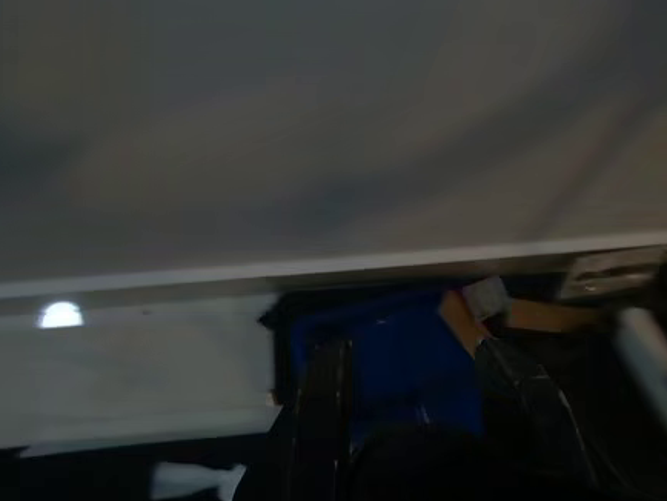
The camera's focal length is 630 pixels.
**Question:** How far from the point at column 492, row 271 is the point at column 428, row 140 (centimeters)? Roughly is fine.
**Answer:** approx 29 centimeters

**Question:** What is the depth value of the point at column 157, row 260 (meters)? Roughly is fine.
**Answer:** Close to 0.54 meters.

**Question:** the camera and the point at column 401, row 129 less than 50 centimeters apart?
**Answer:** yep

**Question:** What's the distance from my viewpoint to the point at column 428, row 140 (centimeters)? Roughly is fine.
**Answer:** I'd estimate 39 centimeters.

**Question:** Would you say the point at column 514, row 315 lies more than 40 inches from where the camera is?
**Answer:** nope

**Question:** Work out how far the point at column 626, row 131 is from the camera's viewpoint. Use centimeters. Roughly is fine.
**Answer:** Depth: 40 centimeters.

